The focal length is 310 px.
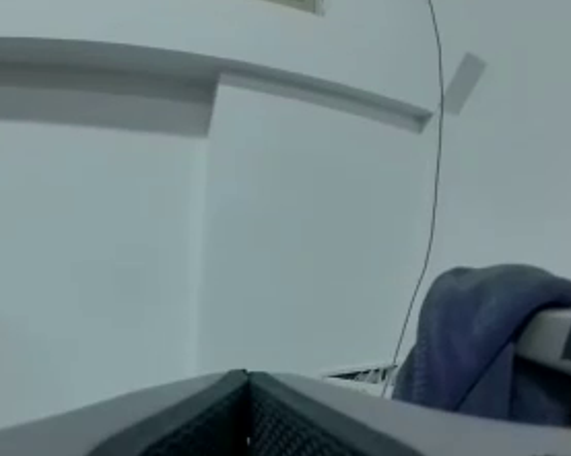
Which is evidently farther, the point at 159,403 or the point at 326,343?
the point at 326,343

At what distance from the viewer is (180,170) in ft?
2.546

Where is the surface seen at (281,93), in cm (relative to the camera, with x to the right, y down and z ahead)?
(-0.6, -35.2, 77.7)

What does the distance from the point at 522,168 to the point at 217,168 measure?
83.0 centimetres

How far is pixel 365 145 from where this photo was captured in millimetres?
892

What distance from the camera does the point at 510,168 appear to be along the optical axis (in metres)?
0.800

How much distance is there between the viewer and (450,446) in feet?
0.189

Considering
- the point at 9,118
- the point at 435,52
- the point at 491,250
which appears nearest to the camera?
the point at 9,118

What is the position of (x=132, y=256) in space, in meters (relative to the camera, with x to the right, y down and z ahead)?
(-0.390, 0.077, 0.738)

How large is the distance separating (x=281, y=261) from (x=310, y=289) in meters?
0.121

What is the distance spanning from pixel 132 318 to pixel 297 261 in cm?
46.5

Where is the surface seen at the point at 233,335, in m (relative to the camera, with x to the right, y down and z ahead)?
(-0.128, 0.275, 0.762)

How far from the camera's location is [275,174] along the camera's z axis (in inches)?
30.81

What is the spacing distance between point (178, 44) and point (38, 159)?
1.498 ft

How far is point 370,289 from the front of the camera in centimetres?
92.7

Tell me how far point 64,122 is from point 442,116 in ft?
3.645

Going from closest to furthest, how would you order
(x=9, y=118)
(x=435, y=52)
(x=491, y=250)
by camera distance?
(x=9, y=118) < (x=491, y=250) < (x=435, y=52)

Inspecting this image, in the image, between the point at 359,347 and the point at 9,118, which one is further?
the point at 359,347

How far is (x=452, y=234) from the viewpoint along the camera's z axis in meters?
0.953

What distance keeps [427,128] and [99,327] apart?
1.159 meters

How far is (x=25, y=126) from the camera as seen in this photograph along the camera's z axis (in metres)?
0.608

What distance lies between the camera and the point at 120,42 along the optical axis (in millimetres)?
563

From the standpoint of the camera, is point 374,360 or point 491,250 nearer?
point 491,250
